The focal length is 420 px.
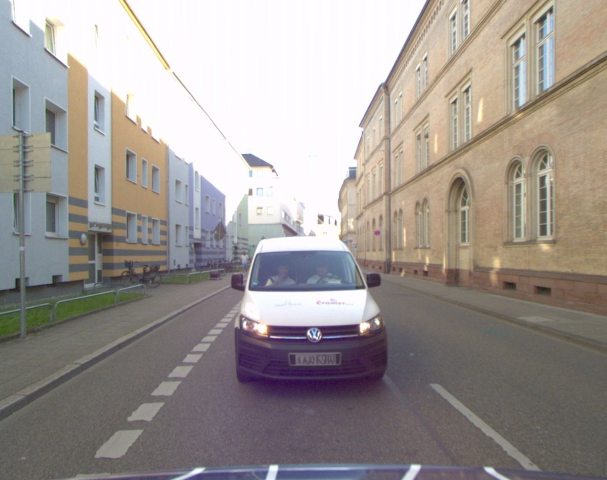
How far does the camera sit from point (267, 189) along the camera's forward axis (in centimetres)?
6636

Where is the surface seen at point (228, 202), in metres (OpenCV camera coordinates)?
(-7.40, -3.54, 40.15)

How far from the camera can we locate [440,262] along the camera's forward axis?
21080 mm

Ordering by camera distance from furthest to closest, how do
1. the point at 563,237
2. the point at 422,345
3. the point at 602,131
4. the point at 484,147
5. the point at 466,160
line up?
the point at 466,160 > the point at 484,147 > the point at 563,237 > the point at 602,131 > the point at 422,345

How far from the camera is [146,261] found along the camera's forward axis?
65.6 ft

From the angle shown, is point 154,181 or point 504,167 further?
point 154,181

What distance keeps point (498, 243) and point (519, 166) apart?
271cm

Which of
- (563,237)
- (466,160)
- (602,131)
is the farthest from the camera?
(466,160)

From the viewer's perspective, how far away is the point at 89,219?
14.6 meters

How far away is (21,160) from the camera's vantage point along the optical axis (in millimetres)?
6809

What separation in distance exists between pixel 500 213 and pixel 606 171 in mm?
4925

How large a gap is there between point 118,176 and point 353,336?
15.5 meters

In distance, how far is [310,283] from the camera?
669cm

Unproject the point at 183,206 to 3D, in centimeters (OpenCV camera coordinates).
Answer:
(-777, -214, 2639)

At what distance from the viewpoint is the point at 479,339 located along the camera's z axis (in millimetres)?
8442

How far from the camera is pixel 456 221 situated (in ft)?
64.9

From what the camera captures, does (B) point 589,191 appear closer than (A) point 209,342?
No

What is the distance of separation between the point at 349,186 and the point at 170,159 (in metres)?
44.9

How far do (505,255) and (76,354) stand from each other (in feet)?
43.5

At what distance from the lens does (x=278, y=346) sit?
169 inches

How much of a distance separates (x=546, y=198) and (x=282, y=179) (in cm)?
5546

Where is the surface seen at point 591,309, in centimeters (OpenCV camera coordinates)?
(675, 168, 1039)

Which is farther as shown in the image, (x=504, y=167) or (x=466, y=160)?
(x=466, y=160)
